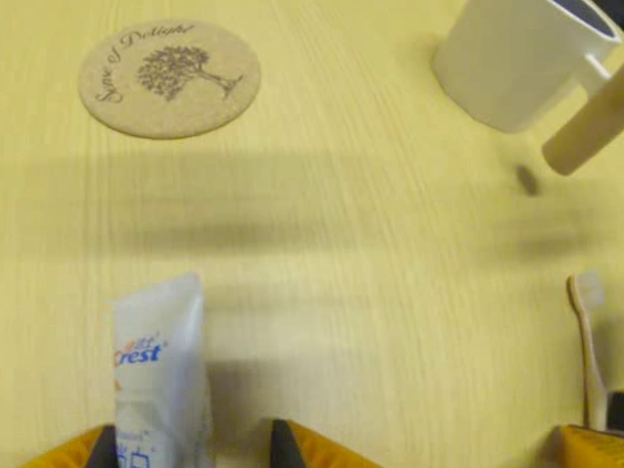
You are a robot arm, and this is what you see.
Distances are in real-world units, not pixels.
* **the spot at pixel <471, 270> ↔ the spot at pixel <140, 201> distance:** 15.2 centimetres
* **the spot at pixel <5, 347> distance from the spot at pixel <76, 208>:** 7.1 centimetres
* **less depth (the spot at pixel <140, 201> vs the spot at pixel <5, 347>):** The spot at pixel <5, 347>
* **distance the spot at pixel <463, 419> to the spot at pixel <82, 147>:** 21.8 centimetres
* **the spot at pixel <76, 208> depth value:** 15.4 centimetres
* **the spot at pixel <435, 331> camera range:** 17.4 centimetres
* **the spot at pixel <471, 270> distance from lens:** 19.1 centimetres
